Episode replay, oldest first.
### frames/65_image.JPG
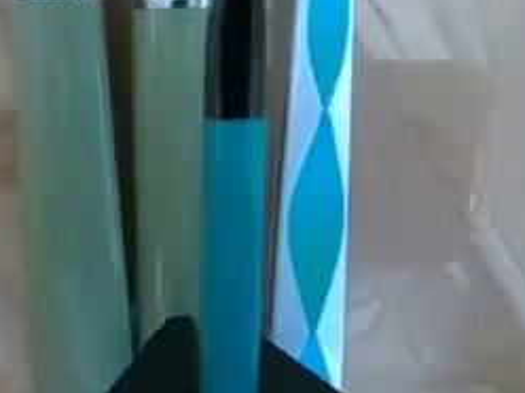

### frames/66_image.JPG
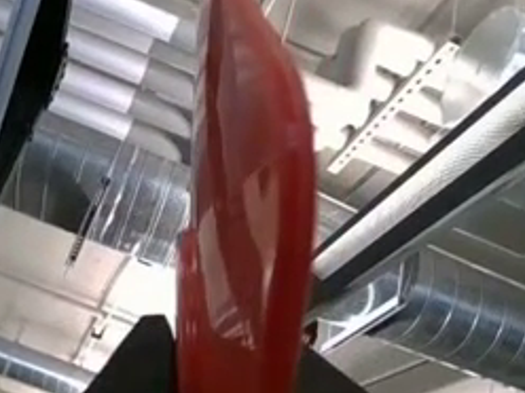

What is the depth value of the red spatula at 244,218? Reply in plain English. About 2.9 in.
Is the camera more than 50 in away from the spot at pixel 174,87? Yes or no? yes
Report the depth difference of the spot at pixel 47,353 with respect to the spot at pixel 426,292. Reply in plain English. About 89.4 in further away.
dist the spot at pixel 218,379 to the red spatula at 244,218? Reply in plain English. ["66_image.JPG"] It comes to 0.7 in.
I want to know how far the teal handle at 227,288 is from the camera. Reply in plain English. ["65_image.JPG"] Maybe 2.8 in.
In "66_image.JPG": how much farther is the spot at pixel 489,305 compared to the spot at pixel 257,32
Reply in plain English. Around 102.2 in, I think.
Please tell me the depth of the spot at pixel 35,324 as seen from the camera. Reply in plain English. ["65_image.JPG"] 4.0 in from the camera.
